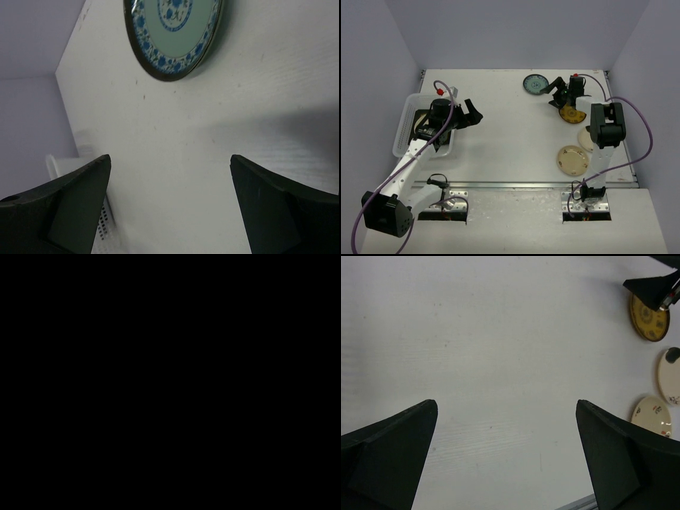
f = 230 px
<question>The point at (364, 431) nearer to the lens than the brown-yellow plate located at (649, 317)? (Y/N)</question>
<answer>Y.</answer>
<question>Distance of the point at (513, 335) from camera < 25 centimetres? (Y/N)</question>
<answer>N.</answer>
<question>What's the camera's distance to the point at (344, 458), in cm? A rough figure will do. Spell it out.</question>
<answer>Seven centimetres.</answer>
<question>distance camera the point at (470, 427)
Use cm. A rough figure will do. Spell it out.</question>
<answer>Thirty-four centimetres.</answer>
